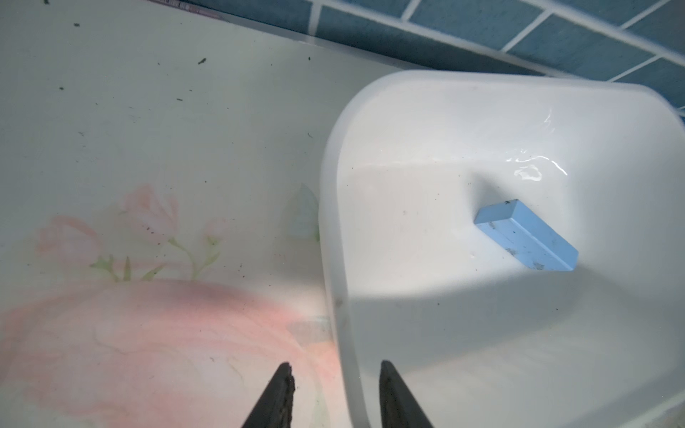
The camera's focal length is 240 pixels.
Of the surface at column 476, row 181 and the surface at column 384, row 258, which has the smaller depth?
surface at column 384, row 258
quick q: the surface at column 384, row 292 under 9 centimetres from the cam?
no
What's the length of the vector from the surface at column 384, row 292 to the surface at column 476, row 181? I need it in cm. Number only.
11.0
